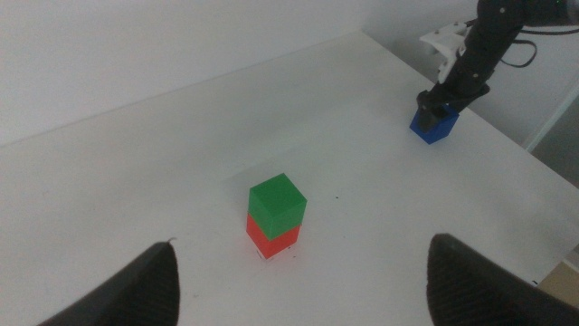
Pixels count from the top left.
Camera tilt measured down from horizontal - 49 deg
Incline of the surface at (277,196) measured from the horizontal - 3 deg
